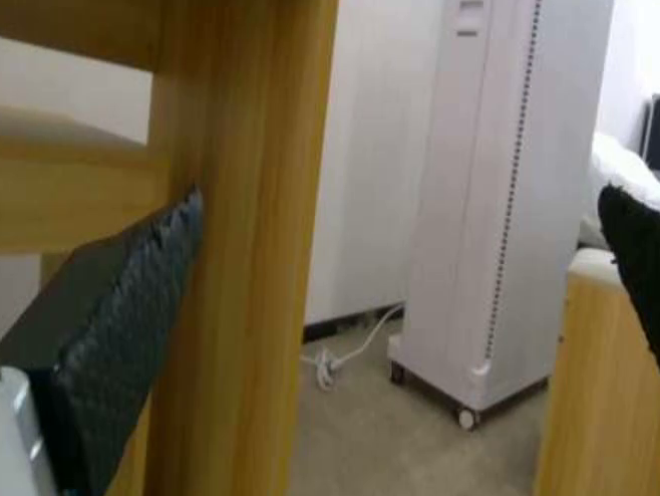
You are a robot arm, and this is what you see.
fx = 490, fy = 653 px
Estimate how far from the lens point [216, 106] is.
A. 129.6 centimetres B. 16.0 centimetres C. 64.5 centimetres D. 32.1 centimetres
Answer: C
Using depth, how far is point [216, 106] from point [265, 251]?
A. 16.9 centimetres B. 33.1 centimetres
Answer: A
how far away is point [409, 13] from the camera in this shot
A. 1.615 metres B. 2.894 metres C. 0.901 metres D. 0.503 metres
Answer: A
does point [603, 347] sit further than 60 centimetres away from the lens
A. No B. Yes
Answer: B
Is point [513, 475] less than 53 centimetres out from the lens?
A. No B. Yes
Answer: A
